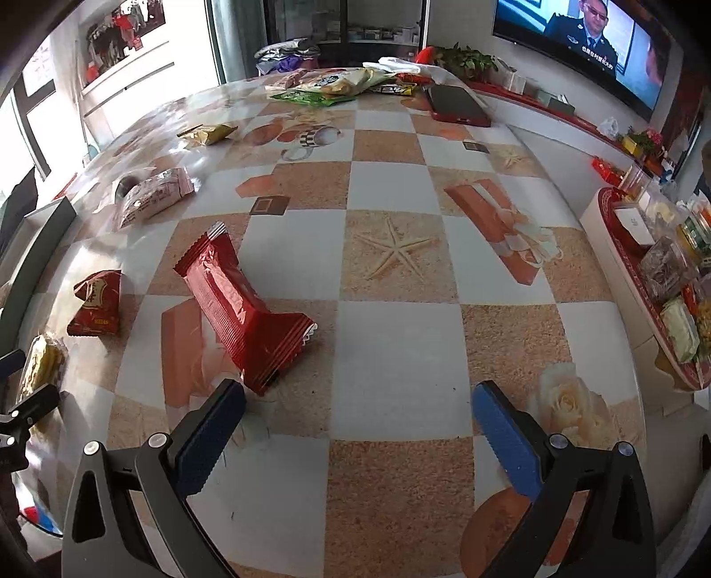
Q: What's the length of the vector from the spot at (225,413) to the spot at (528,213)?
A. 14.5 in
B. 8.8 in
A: B
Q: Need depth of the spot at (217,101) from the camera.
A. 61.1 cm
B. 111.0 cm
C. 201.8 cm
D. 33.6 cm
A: D
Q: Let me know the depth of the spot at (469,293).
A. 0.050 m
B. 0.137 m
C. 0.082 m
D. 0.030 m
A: B
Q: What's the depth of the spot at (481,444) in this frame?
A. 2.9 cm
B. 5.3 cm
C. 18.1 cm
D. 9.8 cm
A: D
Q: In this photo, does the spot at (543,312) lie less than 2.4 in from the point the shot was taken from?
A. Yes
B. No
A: B
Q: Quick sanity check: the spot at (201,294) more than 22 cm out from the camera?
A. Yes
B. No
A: B
